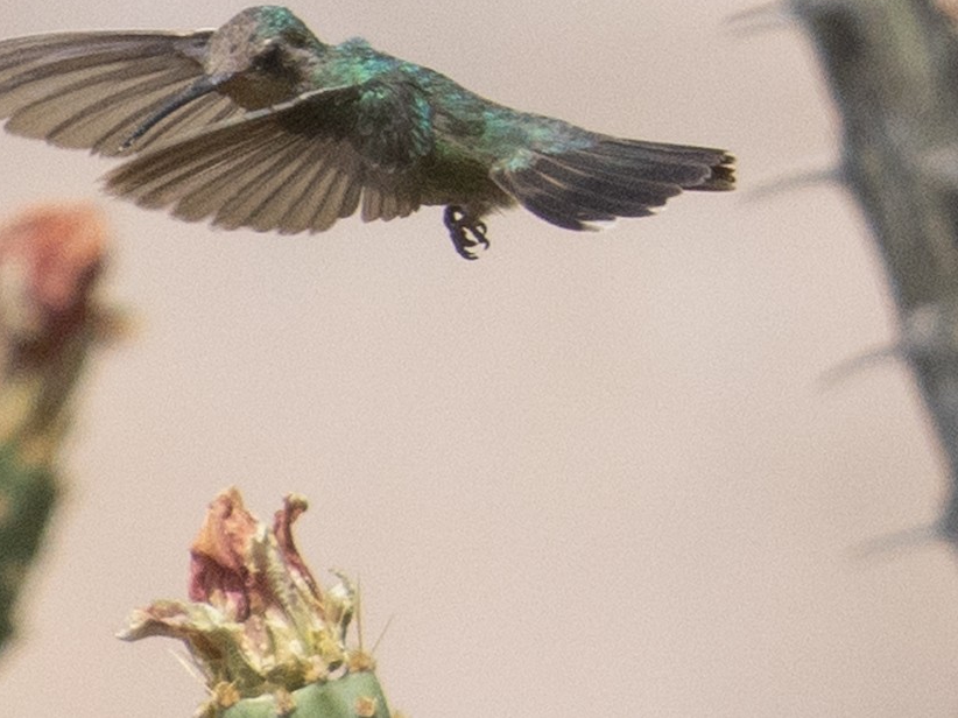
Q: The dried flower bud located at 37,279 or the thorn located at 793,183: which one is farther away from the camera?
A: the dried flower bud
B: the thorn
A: B
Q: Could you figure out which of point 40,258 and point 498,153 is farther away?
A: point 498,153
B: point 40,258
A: B
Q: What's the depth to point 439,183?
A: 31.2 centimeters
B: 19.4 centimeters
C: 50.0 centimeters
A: A
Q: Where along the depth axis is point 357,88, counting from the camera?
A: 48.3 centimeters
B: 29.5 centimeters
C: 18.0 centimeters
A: B
